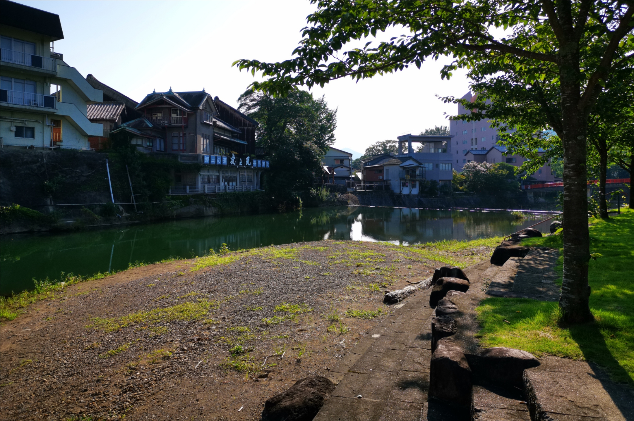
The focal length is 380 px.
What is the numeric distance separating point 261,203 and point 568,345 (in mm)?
37878

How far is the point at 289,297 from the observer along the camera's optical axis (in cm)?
859

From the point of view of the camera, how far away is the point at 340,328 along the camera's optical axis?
21.0ft

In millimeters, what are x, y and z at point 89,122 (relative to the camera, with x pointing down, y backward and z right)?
(-6877, -29766, -17699)

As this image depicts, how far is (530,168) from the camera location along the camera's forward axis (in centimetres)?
1444

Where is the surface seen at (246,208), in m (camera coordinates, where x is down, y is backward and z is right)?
(-0.22, -38.97, -7.19)

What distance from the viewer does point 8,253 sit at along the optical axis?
1689 cm

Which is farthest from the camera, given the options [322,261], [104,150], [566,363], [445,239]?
[104,150]

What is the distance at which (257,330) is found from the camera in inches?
263

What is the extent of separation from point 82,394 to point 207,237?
18.0 meters

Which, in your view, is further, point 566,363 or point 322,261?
point 322,261

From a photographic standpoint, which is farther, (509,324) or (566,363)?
(509,324)

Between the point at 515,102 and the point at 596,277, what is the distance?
5523 millimetres

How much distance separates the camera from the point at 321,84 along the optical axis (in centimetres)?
478

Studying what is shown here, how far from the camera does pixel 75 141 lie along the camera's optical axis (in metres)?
29.3

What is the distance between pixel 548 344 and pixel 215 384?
12.7ft

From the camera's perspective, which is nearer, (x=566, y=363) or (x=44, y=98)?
(x=566, y=363)

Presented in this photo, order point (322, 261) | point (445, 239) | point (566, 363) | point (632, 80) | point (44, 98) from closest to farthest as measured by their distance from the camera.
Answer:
point (566, 363)
point (632, 80)
point (322, 261)
point (445, 239)
point (44, 98)

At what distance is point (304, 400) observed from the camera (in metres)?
3.80

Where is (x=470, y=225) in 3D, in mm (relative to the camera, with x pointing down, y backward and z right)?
(1143, -28516, 11402)

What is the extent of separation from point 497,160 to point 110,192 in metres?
53.1

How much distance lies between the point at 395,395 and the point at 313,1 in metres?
4.74

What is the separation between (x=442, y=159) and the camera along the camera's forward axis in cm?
5294
